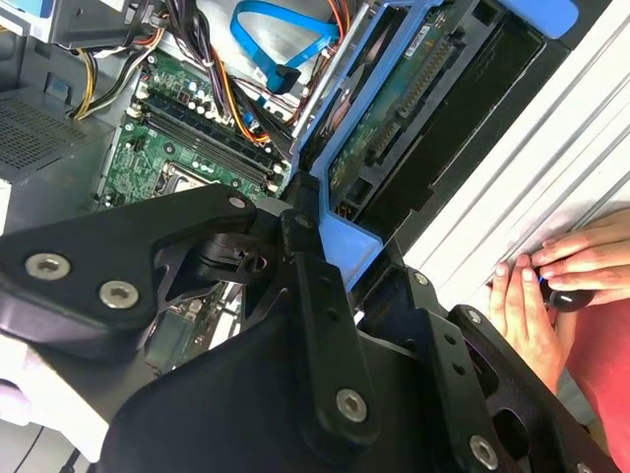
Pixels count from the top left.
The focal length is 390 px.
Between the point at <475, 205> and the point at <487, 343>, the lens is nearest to the point at <487, 343>.
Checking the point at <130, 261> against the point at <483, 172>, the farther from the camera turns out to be the point at <483, 172>.
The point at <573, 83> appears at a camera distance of 36.8 cm.
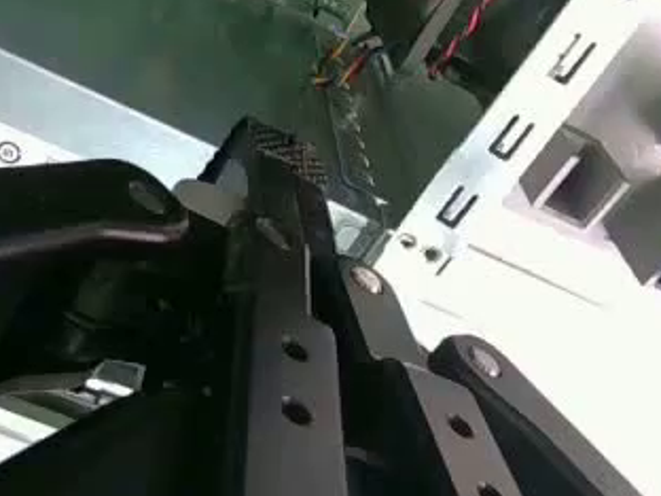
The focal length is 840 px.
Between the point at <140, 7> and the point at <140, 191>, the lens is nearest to the point at <140, 191>.
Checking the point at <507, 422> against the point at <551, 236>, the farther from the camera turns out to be the point at <551, 236>.
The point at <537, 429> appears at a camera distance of 11.6 cm.
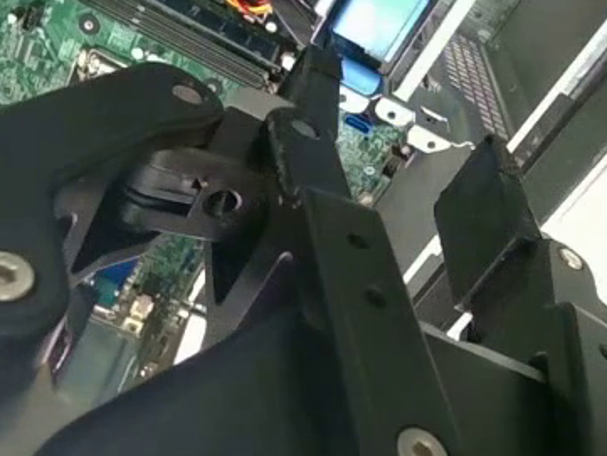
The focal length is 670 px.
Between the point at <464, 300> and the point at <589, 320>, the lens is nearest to the point at <589, 320>.
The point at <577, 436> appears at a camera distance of 7.9 cm.
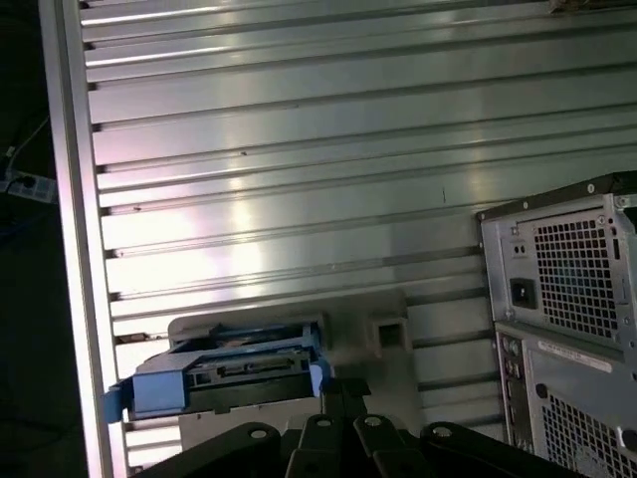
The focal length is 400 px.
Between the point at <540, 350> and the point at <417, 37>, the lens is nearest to the point at <540, 350>.
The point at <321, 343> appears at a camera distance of 33.3 cm.
